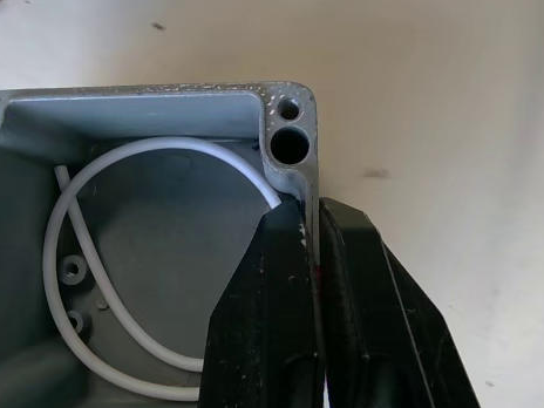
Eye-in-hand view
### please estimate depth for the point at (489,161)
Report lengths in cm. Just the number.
12.1

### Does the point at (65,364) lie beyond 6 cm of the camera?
Yes

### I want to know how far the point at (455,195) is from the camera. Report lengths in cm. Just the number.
12.0

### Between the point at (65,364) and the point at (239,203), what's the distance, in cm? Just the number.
5.7

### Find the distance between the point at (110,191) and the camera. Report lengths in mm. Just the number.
120

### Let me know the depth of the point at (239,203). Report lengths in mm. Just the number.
116

